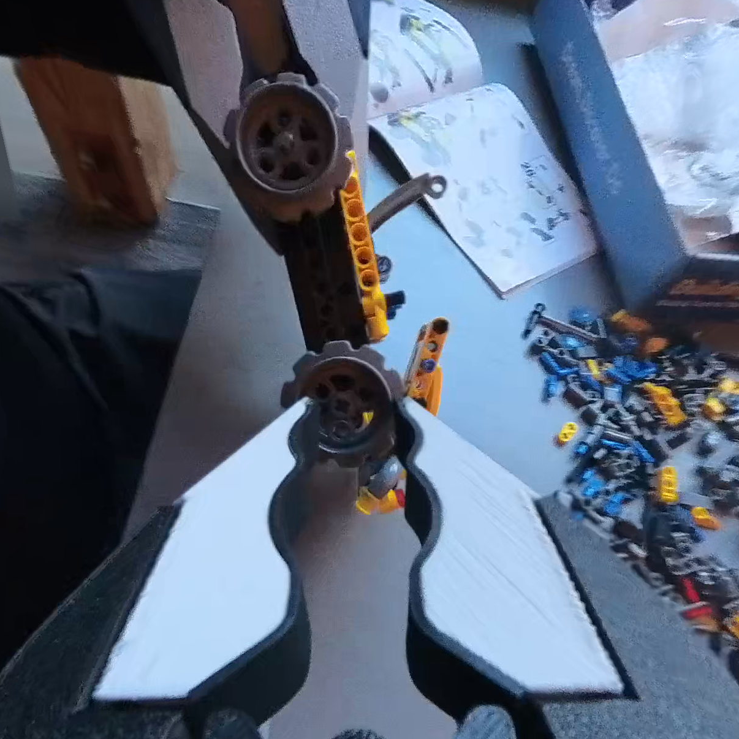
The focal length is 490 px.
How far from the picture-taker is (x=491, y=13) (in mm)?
530

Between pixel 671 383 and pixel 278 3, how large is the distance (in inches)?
11.99

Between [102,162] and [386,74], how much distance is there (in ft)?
2.91

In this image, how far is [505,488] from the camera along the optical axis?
0.320 ft

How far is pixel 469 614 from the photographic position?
68mm

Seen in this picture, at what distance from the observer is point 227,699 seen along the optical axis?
5.7 cm

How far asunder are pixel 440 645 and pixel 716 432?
1.080 ft

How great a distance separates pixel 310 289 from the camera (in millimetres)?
196

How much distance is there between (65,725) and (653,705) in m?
0.07

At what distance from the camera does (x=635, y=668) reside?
61 mm

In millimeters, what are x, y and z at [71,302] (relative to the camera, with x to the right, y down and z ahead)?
(-231, -47, 393)

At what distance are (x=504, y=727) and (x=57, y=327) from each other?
0.41 metres

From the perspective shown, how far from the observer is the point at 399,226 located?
37.1 centimetres

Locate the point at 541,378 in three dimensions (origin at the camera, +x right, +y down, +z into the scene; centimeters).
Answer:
(11.1, 1.0, 32.3)

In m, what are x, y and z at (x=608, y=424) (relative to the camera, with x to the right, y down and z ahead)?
(0.147, 0.038, 0.306)

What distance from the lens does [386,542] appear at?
25.0cm

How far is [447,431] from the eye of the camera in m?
0.12
